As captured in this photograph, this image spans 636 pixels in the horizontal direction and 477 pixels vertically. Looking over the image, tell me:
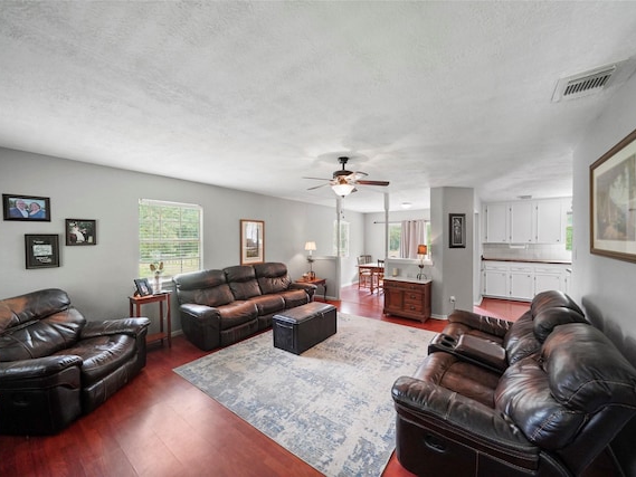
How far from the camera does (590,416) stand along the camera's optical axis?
1058 mm

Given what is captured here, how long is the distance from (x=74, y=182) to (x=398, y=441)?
14.5 feet

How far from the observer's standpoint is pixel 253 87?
165cm

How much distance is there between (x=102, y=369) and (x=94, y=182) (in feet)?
7.90

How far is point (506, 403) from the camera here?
1.41m

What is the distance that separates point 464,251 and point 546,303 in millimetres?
2754

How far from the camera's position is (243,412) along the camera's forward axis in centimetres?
230

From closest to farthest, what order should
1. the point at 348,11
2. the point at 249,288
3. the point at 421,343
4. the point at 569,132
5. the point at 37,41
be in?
the point at 348,11 → the point at 37,41 → the point at 569,132 → the point at 421,343 → the point at 249,288

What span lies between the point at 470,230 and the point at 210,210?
4936mm

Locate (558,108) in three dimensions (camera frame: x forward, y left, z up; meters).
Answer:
(1.85, -1.81, 0.97)

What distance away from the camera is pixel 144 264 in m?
4.02

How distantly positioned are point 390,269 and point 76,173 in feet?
17.3

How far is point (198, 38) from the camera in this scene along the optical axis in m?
1.24

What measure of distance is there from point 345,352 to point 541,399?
2443 mm

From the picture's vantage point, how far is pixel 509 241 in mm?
6297

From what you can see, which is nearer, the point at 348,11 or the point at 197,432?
the point at 348,11

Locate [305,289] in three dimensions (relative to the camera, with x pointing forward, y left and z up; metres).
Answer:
(5.29, 0.24, -1.06)

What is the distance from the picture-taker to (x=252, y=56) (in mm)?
1358

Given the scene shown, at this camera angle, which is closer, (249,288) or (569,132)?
(569,132)

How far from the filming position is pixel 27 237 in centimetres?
296

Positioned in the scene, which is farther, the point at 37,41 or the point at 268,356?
the point at 268,356

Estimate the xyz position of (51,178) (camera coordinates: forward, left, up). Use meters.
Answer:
(3.13, 3.14, 0.72)

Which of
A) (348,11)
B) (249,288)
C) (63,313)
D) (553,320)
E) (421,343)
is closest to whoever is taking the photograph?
(348,11)
